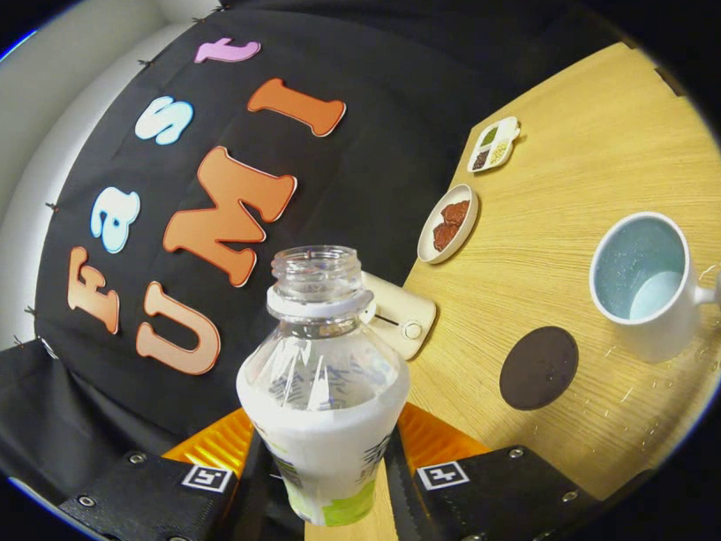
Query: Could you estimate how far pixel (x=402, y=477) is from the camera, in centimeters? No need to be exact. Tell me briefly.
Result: About 7 cm.
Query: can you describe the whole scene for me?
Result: a gripper with orange fingers is holding an open clear plastic bottle next to a light wooden table. on the table there's a white mug, a dark round coaster, a dish with some reddish-brown food, a small divided dish and a cream-coloured device, with some water drops near the mug. behind it all is a black cloth with colourful letters spelling "fast umi".
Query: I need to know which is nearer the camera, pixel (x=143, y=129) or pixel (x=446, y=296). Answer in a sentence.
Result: Pixel (x=446, y=296) is closest.
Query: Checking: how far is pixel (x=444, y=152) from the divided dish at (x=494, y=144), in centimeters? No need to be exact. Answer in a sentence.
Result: That's roughly 25 cm.
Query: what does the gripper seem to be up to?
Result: holding an open bottle, maybe for pouring
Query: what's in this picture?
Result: a fisheye view of a gripper holding a clear plastic bottle by a wooden table with a mug and some dishes, in front of a black backdrop with big letters on it.
